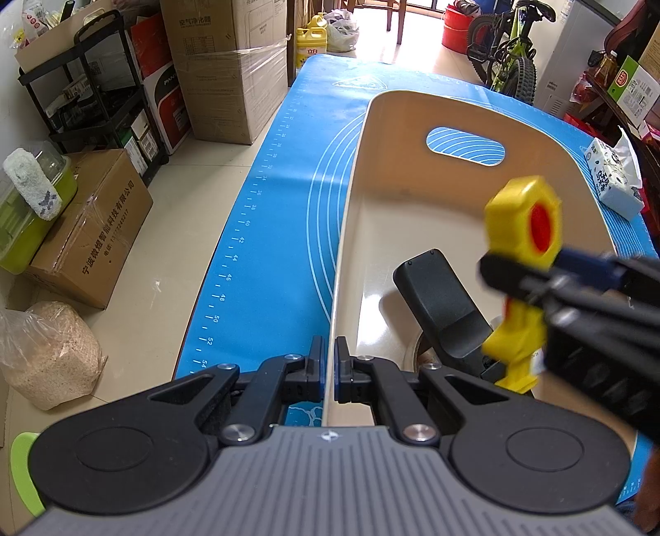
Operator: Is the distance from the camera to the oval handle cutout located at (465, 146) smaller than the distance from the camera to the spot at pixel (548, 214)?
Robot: No
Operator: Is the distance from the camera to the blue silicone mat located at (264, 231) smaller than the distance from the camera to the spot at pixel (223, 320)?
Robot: No
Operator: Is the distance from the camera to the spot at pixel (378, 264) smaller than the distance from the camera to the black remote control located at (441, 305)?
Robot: No
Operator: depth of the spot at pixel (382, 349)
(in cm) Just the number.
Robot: 23.1
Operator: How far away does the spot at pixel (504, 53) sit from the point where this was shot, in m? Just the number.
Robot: 0.728
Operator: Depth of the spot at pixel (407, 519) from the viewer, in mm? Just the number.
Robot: 36
